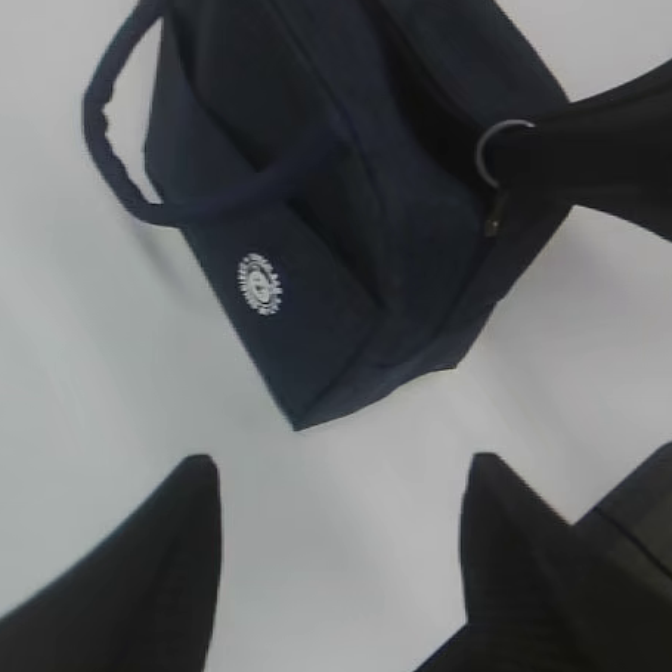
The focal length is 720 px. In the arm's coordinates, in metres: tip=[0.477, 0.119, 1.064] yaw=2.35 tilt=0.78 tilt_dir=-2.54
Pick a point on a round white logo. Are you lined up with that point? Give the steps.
Round white logo: pixel (259, 282)
Where the gripper would land if lowered straight down: (236, 592)
Offset right in the picture ≈ -0.002 m
Offset up in the picture ≈ 0.146 m
Picture right, in the arm's axes = (cos(yaw), sin(yaw)) = (cos(2.35), sin(2.35)) = (-0.703, 0.711)
Picture up, in the arm's axes = (-sin(yaw), cos(yaw)) = (-0.711, -0.703)
Move = offset right × picture right + offset up × picture up = -0.002 × (-0.703, 0.711) + 0.146 × (-0.711, -0.703) = (-0.102, -0.104) m
Goal = tip + move = (0.477, 0.119) + (-0.102, -0.104) = (0.375, 0.015) m
Length of the move = √((-0.102)² + (-0.104)²) = 0.146 m
Lined up (within 0.02 m)? 0.146 ≥ 0.02, so no
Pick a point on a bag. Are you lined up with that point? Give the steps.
Bag: pixel (324, 110)
Where the gripper would land if lowered straight down: (236, 592)
Offset right in the picture ≈ 0.012 m
Offset up in the picture ≈ 0.171 m
Picture right, in the arm's axes = (cos(yaw), sin(yaw)) = (cos(2.35), sin(2.35)) = (-0.703, 0.711)
Picture up, in the arm's axes = (-sin(yaw), cos(yaw)) = (-0.711, -0.703)
Move = offset right × picture right + offset up × picture up = 0.012 × (-0.703, 0.711) + 0.171 × (-0.711, -0.703) = (-0.130, -0.112) m
Goal = tip + move = (0.477, 0.119) + (-0.130, -0.112) = (0.347, 0.007) m
Length of the move = √((-0.130)² + (-0.112)²) = 0.172 m
Lined up (within 0.02 m)? 0.172 ≥ 0.02, so no
